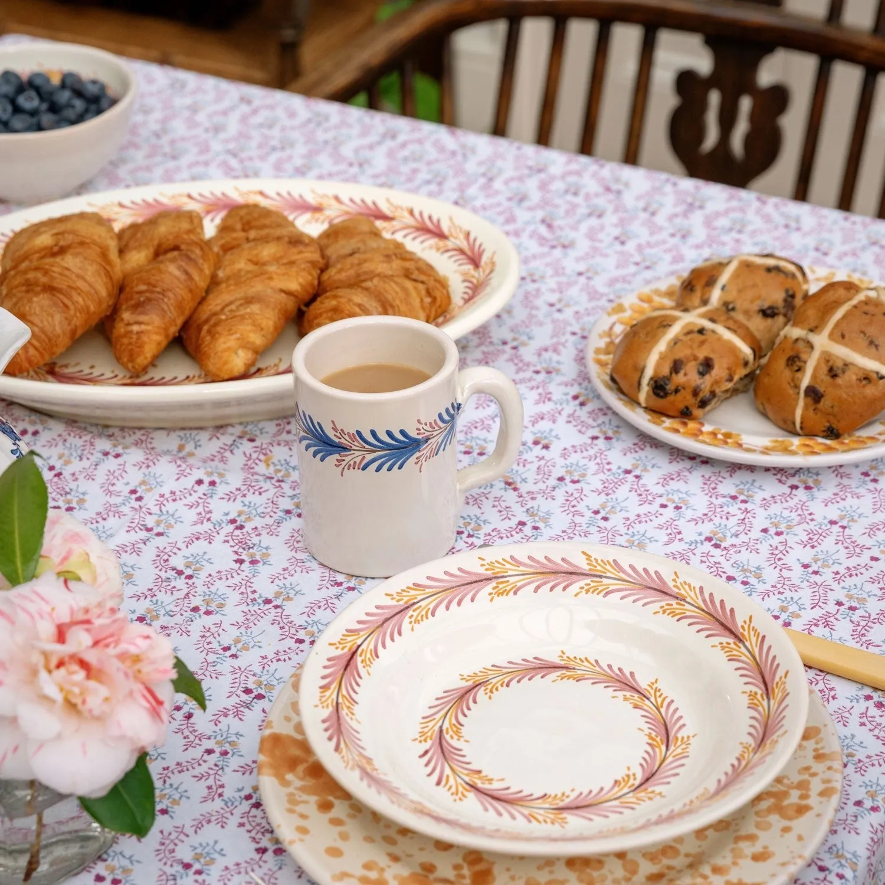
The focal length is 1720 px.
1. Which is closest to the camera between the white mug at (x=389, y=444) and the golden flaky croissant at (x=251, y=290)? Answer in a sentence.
I'd say the white mug.
